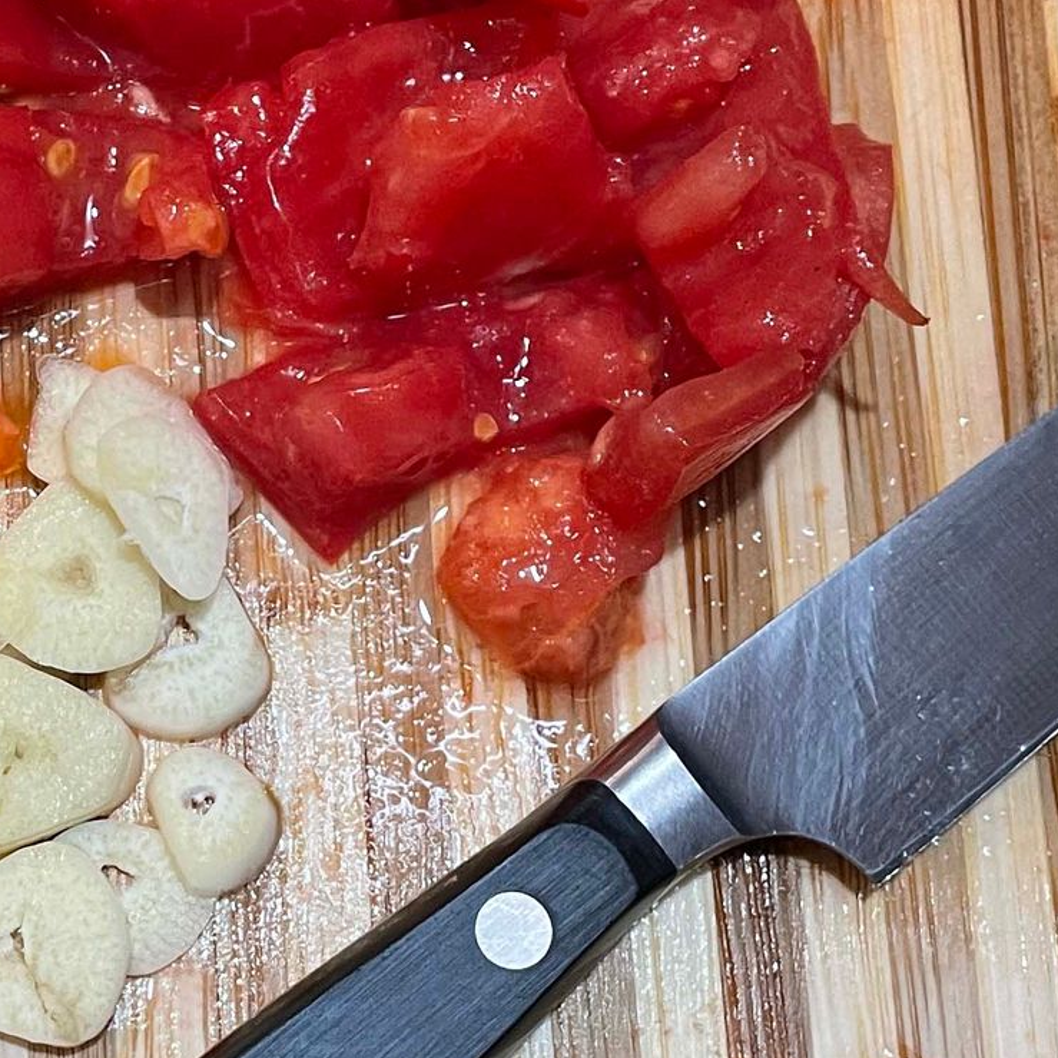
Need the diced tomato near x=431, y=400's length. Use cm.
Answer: 4.0 cm
